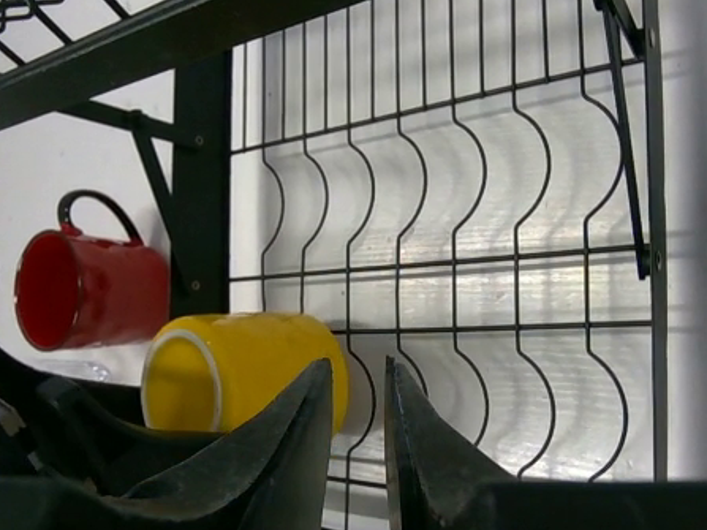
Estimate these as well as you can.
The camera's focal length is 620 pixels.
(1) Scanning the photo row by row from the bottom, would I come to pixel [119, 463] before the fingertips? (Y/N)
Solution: Y
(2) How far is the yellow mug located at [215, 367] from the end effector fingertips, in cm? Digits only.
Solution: 16.9
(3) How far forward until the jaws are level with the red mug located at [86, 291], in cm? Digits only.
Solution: 19.7
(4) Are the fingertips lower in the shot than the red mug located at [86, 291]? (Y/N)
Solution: Y
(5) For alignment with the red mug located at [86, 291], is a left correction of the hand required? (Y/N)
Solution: Y
